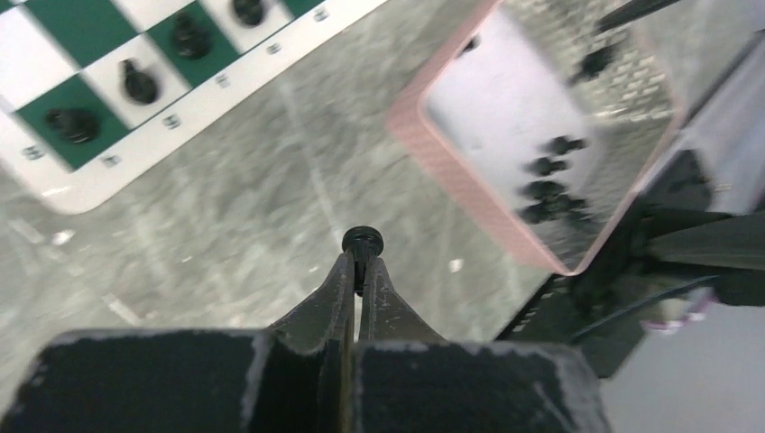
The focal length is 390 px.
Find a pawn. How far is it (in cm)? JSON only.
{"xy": [192, 42], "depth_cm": 21.0}
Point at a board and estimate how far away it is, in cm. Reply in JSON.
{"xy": [68, 40], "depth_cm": 19.7}
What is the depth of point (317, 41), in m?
0.243
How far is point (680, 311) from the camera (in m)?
0.394
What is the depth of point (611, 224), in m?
0.286
